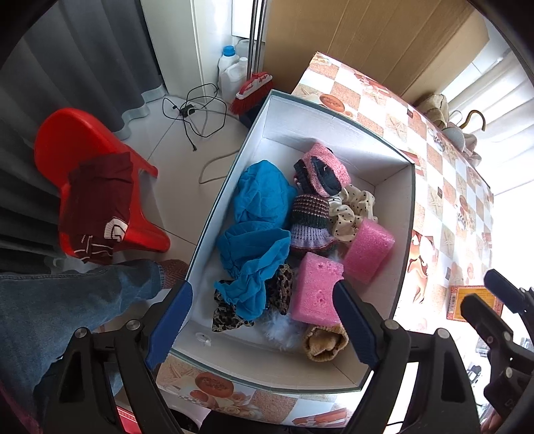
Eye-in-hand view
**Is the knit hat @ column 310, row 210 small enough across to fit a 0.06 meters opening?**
Yes

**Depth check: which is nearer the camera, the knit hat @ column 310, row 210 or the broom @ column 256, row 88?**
The knit hat is in front.

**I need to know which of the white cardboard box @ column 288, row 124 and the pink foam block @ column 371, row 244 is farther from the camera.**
The more distant is the white cardboard box.

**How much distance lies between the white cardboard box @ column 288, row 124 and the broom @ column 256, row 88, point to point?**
I'd say 27.1 inches.

